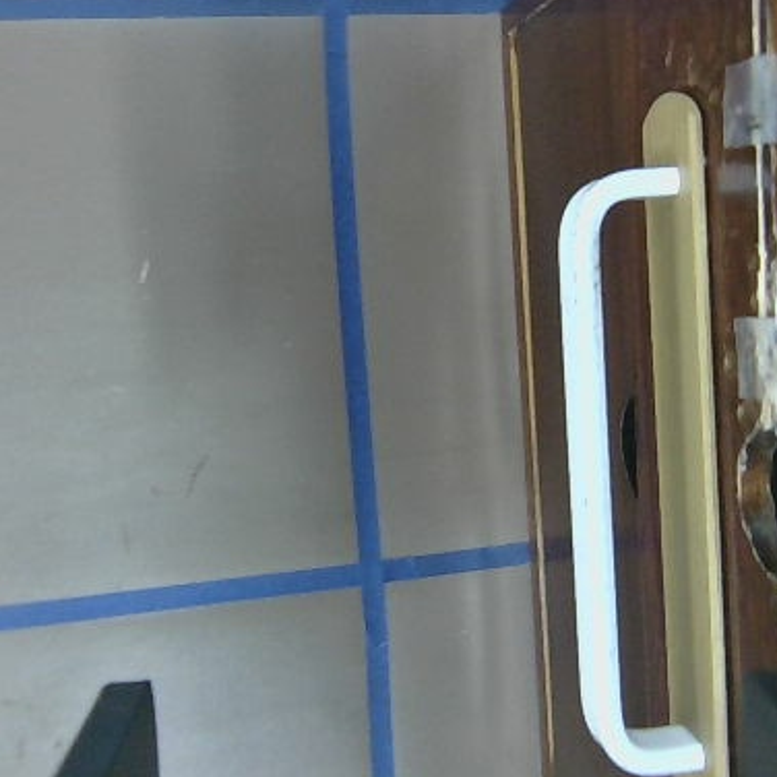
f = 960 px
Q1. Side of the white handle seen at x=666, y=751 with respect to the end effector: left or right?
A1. Right, I think.

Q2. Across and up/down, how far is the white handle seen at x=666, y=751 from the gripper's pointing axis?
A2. Go 67 millimeters right and 59 millimeters down.

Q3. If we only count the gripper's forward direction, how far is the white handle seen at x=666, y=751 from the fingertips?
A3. Around 89 millimeters to go.

